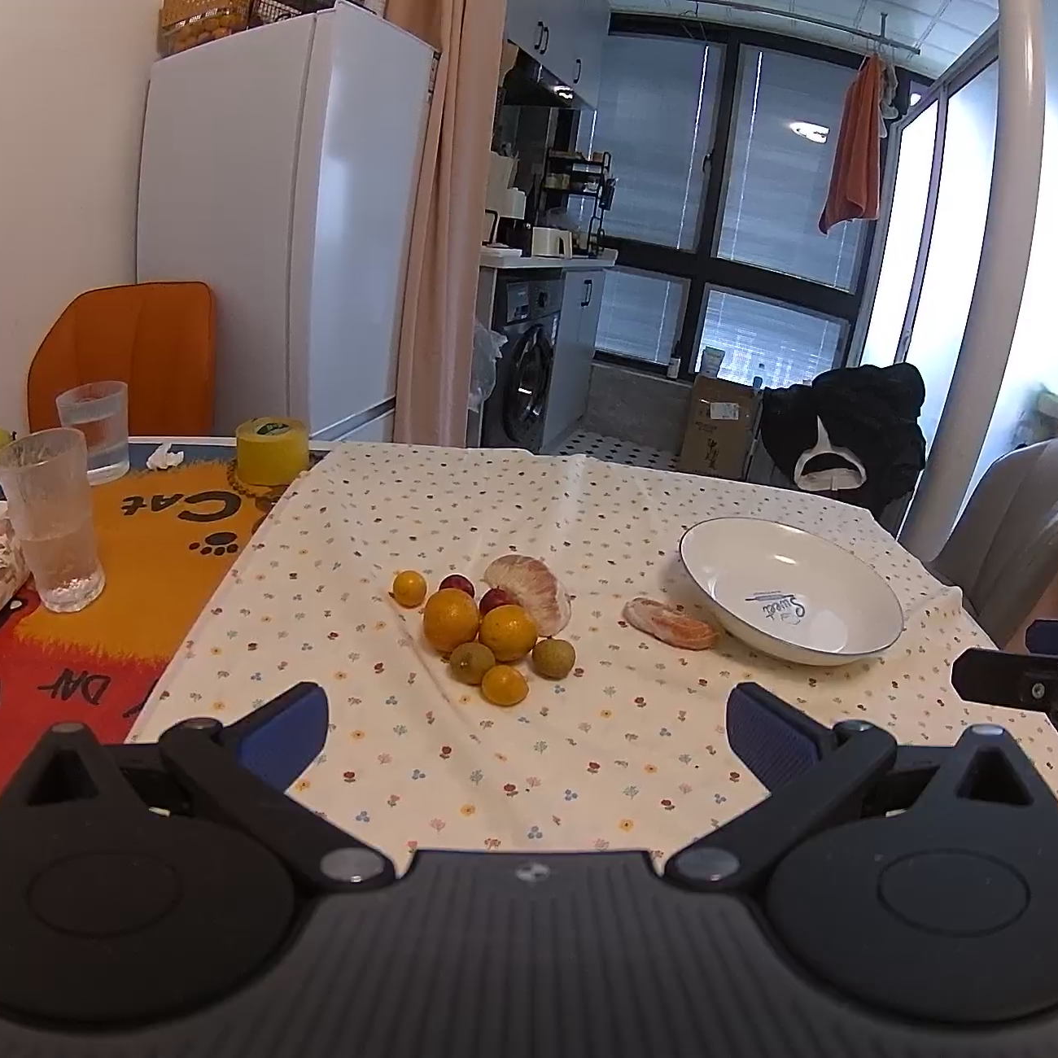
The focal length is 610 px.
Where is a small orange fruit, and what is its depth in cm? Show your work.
Location: (452, 618)
Opposite edges: (424, 633), (476, 603)
Span in pixels = sqrt((476 - 424)^2 + (633 - 603)^2) = 60 px
Physical span ≈ 3.9 cm
Distance from the camera = focal length * physical span / span in pixels = 610 * 3.9 / 60 = 39.6 cm
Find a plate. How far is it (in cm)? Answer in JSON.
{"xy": [782, 589], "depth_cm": 51.7}
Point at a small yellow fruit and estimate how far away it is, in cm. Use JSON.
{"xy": [502, 684], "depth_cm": 35.8}
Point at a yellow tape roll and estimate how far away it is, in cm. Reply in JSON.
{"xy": [272, 449], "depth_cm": 57.0}
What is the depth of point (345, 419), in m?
1.20
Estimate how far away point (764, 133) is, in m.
2.25
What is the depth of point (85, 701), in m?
0.30
